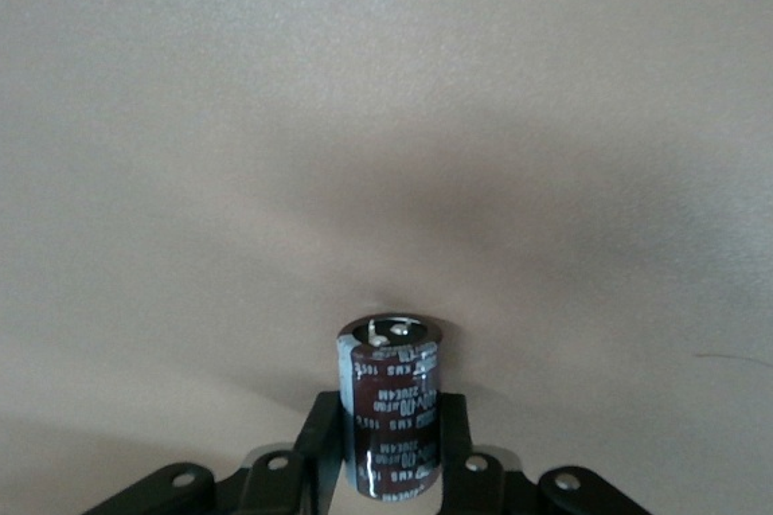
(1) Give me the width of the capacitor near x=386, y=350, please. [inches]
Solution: 1.0 inches.
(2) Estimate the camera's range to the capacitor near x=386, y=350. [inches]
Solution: 5.5 inches.
